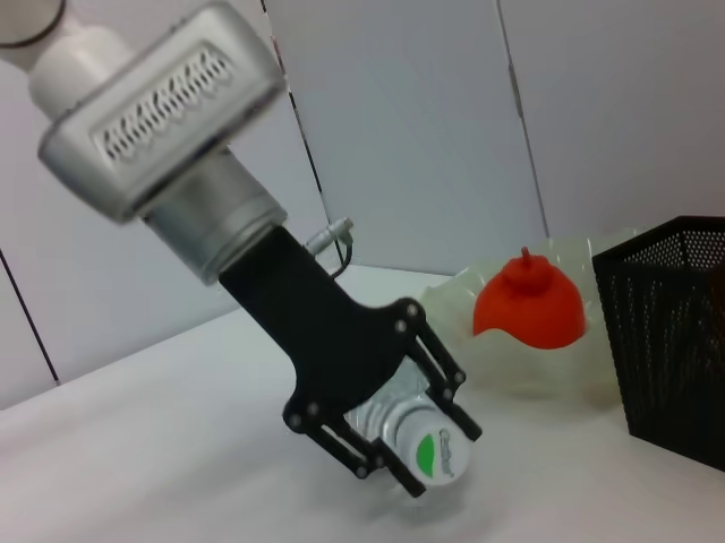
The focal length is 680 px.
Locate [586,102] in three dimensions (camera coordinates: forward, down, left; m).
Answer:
(0.555, -0.137, -0.174)

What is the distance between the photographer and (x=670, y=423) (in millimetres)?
368

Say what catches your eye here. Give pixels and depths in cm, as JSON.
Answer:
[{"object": "fruit plate", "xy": [508, 368], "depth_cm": 46.1}, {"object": "bottle", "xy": [436, 454], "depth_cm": 34.3}, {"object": "orange", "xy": [527, 311], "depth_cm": 50.2}, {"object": "pen holder", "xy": [680, 328], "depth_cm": 33.9}]

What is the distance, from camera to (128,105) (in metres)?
0.28

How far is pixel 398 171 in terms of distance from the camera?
0.80 meters

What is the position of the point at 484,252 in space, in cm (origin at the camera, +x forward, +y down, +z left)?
(72.9, -2.2, -12.1)

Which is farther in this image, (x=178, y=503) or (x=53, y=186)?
(x=53, y=186)

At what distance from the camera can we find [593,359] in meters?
0.44

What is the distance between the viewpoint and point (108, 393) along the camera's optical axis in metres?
0.72

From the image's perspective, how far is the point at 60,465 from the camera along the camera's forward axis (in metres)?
0.58

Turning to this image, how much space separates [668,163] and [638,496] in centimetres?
27.2

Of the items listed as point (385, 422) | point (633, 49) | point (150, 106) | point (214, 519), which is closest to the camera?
point (150, 106)

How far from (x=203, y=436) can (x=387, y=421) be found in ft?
0.84

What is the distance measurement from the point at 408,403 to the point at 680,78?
314 millimetres

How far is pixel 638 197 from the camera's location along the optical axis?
549mm

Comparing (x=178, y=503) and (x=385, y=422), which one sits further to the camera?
(x=178, y=503)

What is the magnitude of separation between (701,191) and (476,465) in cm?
26.5

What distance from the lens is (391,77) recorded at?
740 millimetres
